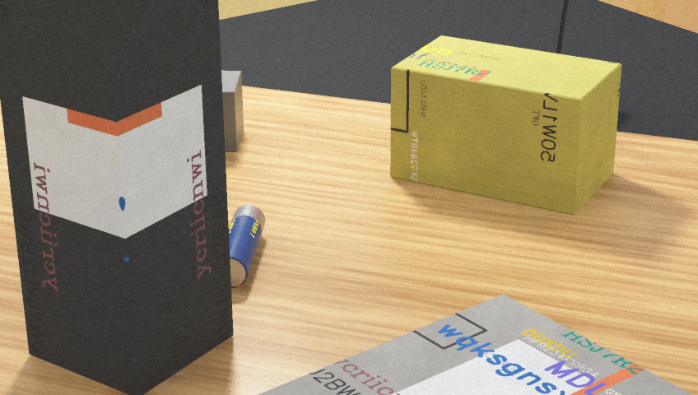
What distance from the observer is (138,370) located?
642 mm

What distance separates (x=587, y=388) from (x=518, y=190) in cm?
23.6

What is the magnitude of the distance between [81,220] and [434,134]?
282 millimetres

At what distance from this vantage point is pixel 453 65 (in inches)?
33.31

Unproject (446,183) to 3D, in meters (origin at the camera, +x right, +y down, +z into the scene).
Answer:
(0.058, -0.009, 0.855)

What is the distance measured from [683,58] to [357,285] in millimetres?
442

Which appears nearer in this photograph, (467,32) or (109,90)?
(109,90)

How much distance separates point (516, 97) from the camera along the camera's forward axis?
2.662 ft

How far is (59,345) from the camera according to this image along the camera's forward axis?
0.666 meters

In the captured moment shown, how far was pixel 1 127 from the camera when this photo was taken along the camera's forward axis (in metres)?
0.955

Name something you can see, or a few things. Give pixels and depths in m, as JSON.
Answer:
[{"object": "box", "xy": [504, 122], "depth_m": 0.821}]

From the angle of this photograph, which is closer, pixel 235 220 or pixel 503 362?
pixel 503 362

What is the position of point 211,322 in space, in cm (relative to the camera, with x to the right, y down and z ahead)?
(-6.5, 5.9, 68.0)

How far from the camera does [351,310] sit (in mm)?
721

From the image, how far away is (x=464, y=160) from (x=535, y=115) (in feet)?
0.184

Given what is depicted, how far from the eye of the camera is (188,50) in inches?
24.36

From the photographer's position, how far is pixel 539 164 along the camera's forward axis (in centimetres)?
82.0

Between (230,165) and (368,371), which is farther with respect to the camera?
(230,165)
